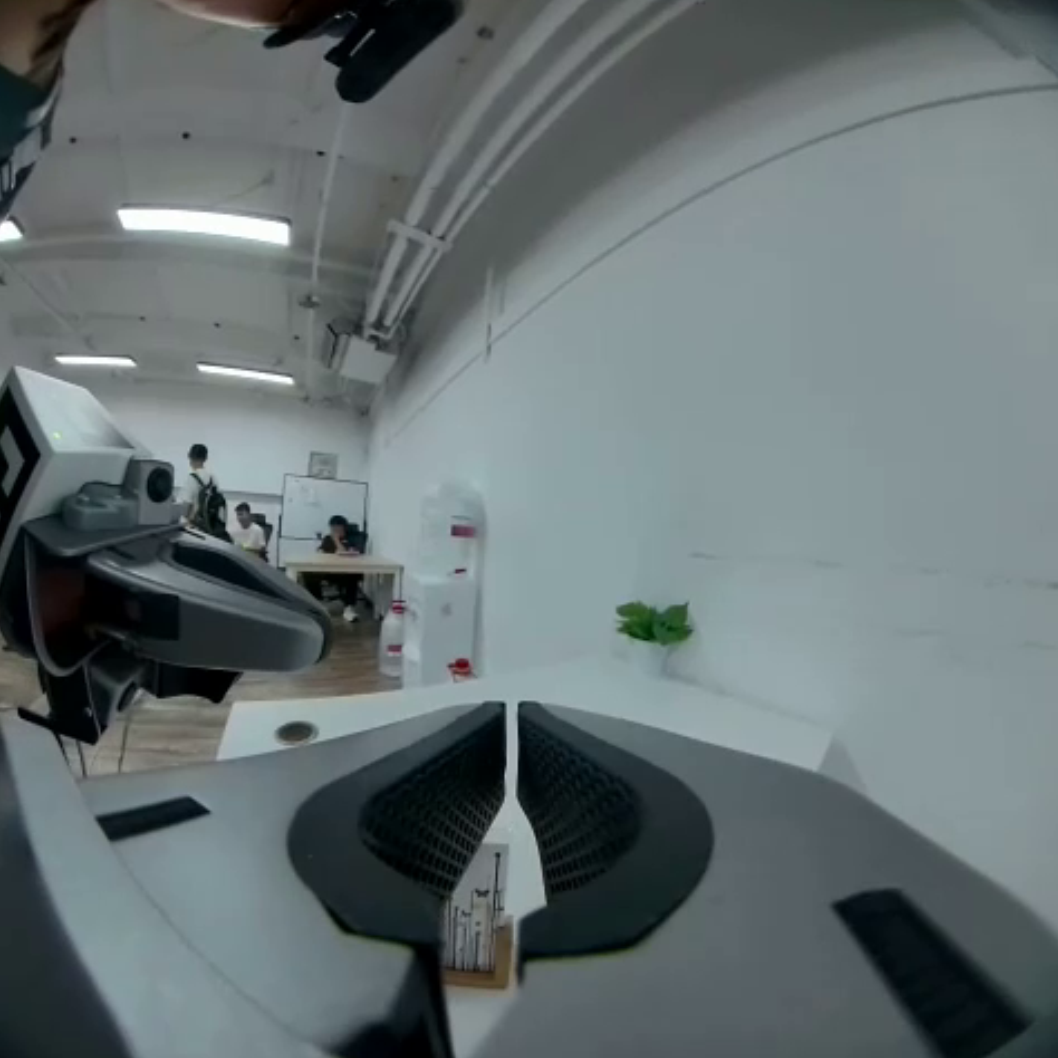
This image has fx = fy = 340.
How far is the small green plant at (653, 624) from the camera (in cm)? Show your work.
Real span ≈ 14.9 cm
Edges: (619, 624), (688, 624)
Apparent span = 688 − 619 = 69 px
Depth = focal length × real span / apparent span = 340 × 14.9 / 69 = 73.4 cm
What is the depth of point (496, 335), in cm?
145.1
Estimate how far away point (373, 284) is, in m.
1.896
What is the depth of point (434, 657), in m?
1.340
